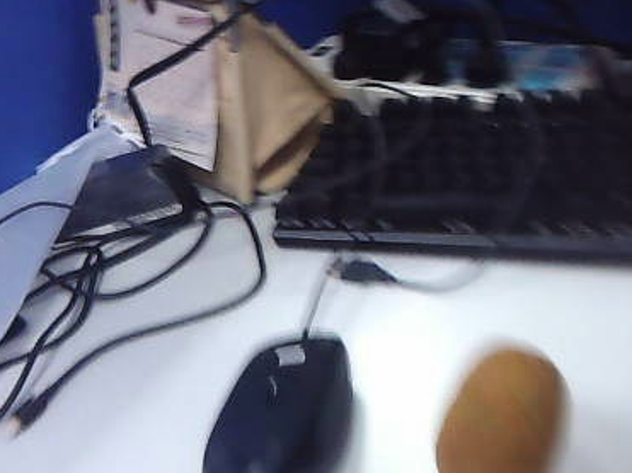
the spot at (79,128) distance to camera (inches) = 26.4
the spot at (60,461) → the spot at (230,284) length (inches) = 5.7
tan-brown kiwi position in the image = (503,422)
